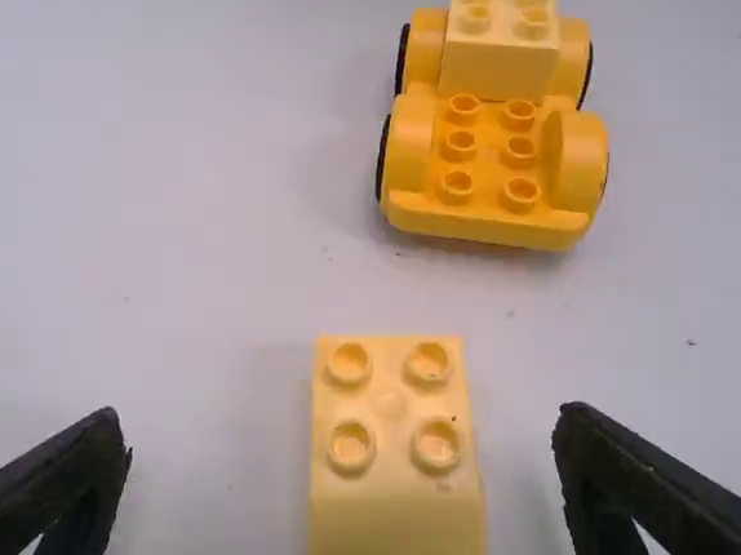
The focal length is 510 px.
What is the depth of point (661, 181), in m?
0.16
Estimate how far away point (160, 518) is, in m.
0.11
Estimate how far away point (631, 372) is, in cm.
12.3
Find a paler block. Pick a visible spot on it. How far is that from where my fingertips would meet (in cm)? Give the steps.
Where the fingertips would meet: at (341, 433), depth ~ 9.5 cm
Paler block: at (395, 478), depth ~ 9.1 cm
Forward = object depth - fingertip depth = 9.1 - 9.5 = -0.4 cm
Right of the fingertips ~ 1.0 cm
Down from the fingertips ~ 0.7 cm
Distance = sqrt(forward**2 + right**2 + down**2) = sqrt((-0.4)**2 + 1.0**2 + 0.7**2) = 1.3 cm
